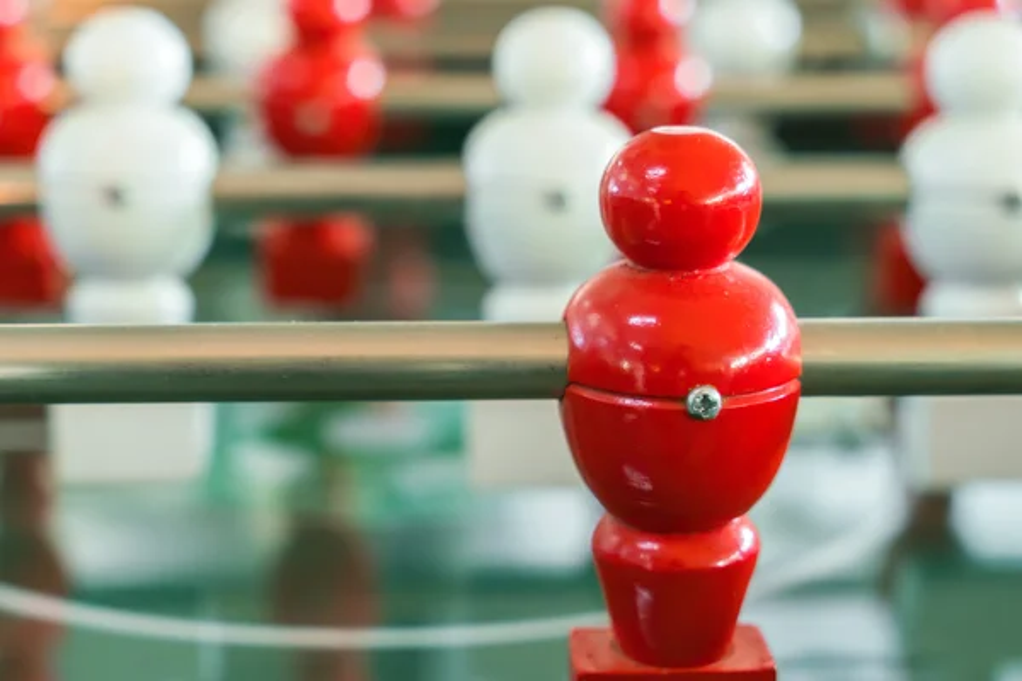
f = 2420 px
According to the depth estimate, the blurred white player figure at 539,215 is 611 millimeters from the camera.
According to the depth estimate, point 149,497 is 674 millimeters from the camera.
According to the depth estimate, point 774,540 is 632 millimeters from the camera.
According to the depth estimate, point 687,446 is 432 millimeters from the camera.
